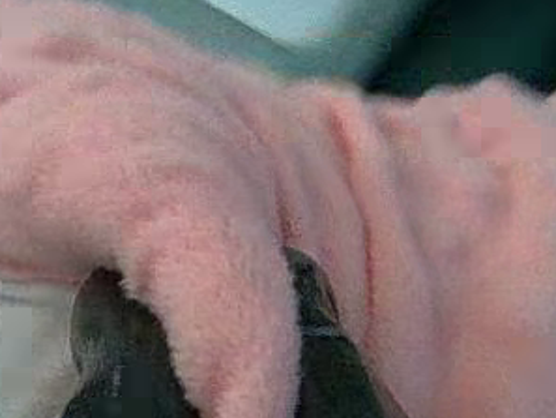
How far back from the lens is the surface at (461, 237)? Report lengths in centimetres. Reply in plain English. Estimated at 12.7 centimetres.
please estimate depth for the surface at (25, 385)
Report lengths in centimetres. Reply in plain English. It's about 11.8 centimetres away.
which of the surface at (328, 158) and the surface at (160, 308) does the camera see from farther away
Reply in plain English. The surface at (328, 158) is further away.
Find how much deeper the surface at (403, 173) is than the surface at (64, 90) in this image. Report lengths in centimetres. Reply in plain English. 3.2 centimetres behind.
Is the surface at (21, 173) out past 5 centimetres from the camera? yes
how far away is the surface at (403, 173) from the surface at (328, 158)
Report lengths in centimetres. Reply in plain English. Approximately 1.6 centimetres.
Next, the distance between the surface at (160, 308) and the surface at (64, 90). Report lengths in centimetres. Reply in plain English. It's about 5.0 centimetres.
